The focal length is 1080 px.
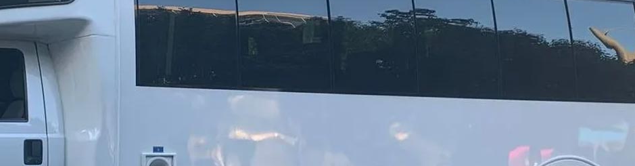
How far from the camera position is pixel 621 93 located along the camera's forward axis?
355 inches

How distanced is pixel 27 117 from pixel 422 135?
9.54 feet

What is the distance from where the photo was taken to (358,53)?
7858mm

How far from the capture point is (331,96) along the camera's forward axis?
770cm

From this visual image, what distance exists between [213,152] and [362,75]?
1294mm

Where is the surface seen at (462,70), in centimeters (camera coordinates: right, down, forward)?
(109, -9, 831)

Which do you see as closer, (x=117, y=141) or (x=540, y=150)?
(x=117, y=141)

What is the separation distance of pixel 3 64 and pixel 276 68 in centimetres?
188

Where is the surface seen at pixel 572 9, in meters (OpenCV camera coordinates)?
(2.02, -0.58, 8.91)

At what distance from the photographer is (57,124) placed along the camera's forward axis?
6996mm

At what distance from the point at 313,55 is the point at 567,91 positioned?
7.46ft

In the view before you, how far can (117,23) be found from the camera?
22.7ft

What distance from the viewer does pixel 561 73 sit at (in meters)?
8.74

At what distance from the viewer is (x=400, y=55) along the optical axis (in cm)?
804

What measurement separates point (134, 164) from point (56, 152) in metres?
0.52

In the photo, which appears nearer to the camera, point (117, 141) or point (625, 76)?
point (117, 141)

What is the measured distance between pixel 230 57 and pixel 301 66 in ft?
1.80

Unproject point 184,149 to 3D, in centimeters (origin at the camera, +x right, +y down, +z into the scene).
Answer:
(-88, 44, 716)

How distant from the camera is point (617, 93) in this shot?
354 inches

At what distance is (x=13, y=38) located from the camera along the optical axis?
7.06 metres
